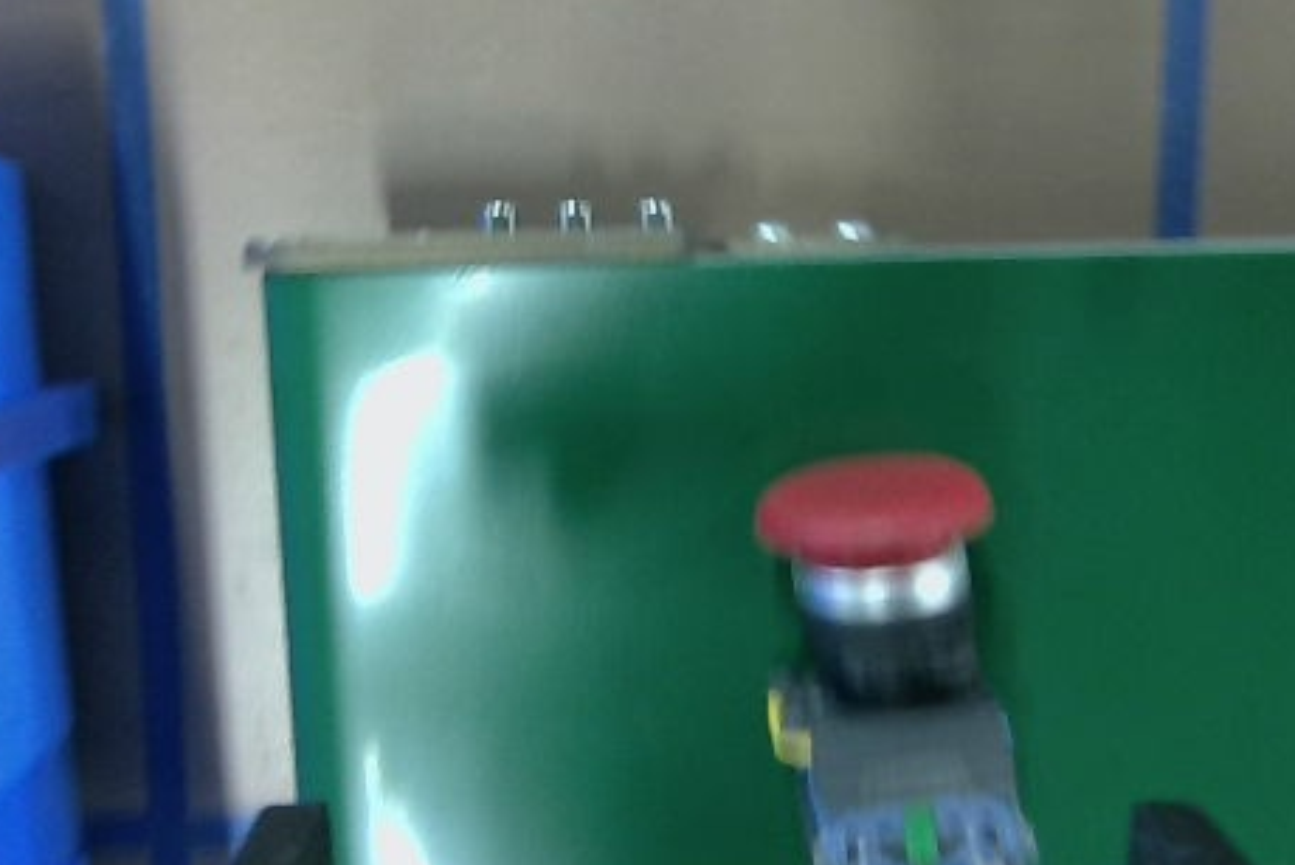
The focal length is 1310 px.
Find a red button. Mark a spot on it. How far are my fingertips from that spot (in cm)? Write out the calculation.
Where the fingertips would meet: at (742, 829), depth ~ 16.0 cm
Red button: at (888, 508), depth ~ 23.2 cm
Ahead = object depth - fingertip depth = 23.2 - 16.0 = 7.2 cm
Right of the fingertips ~ 3.2 cm
Down from the fingertips ~ -3.1 cm
Straight-line distance = sqrt(ahead**2 + right**2 + down**2) = sqrt(7.2**2 + 3.2**2 + (-3.1)**2) = 8.5 cm
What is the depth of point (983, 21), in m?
0.296
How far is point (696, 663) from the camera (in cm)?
24.3
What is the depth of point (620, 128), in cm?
30.0
